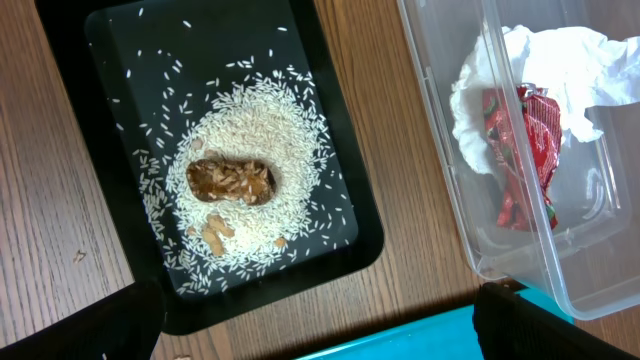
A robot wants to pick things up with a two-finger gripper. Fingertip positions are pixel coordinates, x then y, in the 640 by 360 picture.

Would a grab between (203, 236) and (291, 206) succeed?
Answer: No

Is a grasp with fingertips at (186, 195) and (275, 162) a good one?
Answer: Yes

